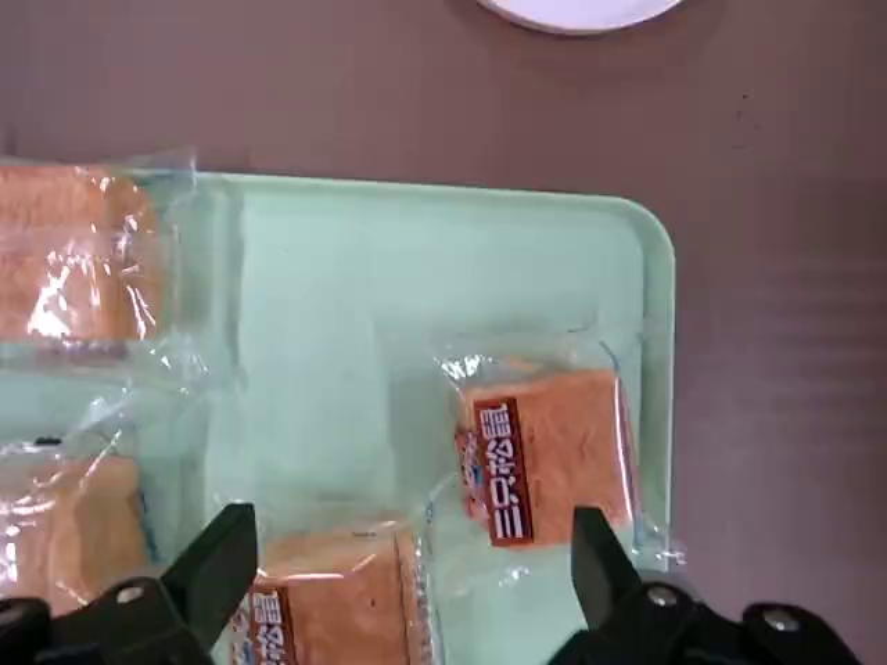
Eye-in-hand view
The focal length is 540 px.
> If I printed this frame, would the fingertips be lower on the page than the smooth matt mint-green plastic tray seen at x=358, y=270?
yes
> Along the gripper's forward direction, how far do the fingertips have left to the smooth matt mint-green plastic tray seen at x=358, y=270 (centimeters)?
~12.7 centimetres
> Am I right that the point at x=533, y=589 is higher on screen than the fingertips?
no
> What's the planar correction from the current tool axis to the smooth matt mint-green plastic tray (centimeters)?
left 3.8 centimetres, up 7.0 centimetres
